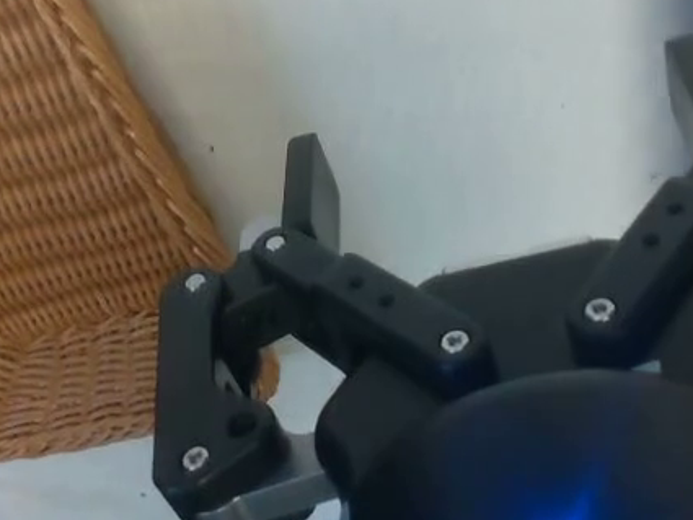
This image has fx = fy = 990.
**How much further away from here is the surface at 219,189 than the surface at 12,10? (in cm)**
Something like 6.7 cm.

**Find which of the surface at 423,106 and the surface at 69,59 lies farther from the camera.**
Probably the surface at 423,106.

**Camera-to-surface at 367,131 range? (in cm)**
Somewhere near 43.6 cm.

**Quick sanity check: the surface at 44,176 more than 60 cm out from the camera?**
no

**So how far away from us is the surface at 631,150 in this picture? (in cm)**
The depth is 43.7 cm.

